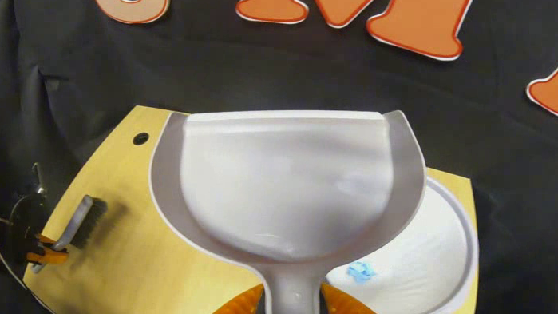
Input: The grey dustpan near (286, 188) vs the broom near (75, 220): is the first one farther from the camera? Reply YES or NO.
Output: NO.
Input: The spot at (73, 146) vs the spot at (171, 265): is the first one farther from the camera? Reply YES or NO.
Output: YES.
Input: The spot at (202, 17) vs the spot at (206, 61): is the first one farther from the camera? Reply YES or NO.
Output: NO.
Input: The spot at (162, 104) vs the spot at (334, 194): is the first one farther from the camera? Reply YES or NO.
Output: YES.
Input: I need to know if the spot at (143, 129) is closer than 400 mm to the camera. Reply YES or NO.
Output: NO.
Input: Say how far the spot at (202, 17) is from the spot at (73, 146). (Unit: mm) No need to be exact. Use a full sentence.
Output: The distance separating the spot at (202, 17) and the spot at (73, 146) is roughly 726 mm.
